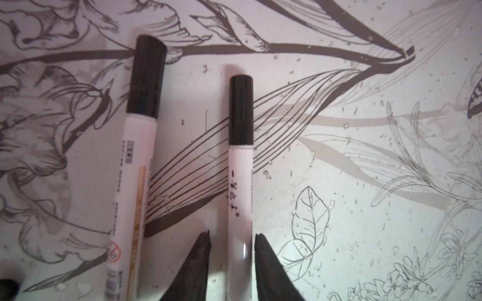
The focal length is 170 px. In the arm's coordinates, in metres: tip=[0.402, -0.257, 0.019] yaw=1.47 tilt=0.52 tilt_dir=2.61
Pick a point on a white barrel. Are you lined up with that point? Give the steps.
White barrel: at (240, 215)
Spot straight below the gripper: (230, 244)
Error right in the image ≈ 0.004 m
Error up in the image ≈ 0.018 m
Image right, in the arm's axes = (cos(yaw), sin(yaw)) = (cos(1.47), sin(1.47)) = (0.101, 0.995)
Image up, in the arm's axes = (-sin(yaw), cos(yaw)) = (-0.995, 0.101)
Move = error right × image right + error up × image up = 0.004 × (0.101, 0.995) + 0.018 × (-0.995, 0.101) = (-0.018, 0.006) m
Goal = tip + move = (0.402, -0.257) + (-0.018, 0.006) = (0.384, -0.251) m
Length of the move = √((-0.018)² + 0.006²) = 0.019 m
Lined up (within 0.02 m)? 0.019 < 0.02, so yes
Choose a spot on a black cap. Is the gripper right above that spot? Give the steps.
Black cap: at (151, 49)
Spot straight below the gripper: (230, 244)
Error right in the image ≈ -0.039 m
Error up in the image ≈ 0.094 m
Image right, in the arm's axes = (cos(yaw), sin(yaw)) = (cos(1.47), sin(1.47)) = (0.101, 0.995)
Image up, in the arm's axes = (-sin(yaw), cos(yaw)) = (-0.995, 0.101)
Move = error right × image right + error up × image up = -0.039 × (0.101, 0.995) + 0.094 × (-0.995, 0.101) = (-0.097, -0.029) m
Goal = tip + move = (0.402, -0.257) + (-0.097, -0.029) = (0.305, -0.286) m
Length of the move = √((-0.097)² + (-0.029)²) = 0.101 m
Lined up (within 0.02 m)? 0.101 ≥ 0.02, so no
